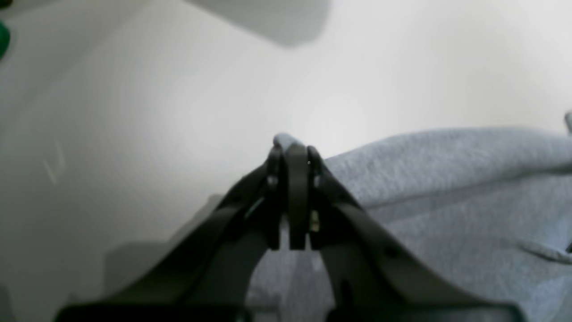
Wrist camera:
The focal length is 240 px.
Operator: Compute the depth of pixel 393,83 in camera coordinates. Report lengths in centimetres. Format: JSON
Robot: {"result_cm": 27}
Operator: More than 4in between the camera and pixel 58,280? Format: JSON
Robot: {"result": true}
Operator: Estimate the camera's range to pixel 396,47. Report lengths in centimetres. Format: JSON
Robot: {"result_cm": 28}
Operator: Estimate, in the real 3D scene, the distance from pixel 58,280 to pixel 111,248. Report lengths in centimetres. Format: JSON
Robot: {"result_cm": 5}
